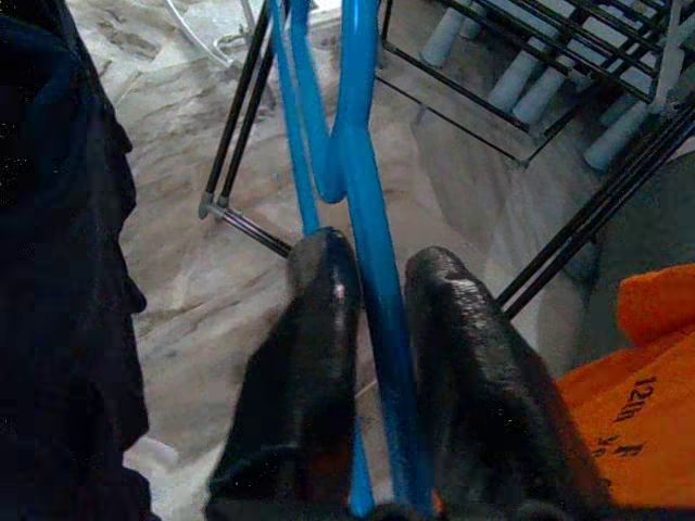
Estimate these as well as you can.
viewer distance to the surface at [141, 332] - 0.75 meters.
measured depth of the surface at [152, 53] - 1.04 meters.
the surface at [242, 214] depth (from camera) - 0.89 meters.
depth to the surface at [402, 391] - 0.08 meters.
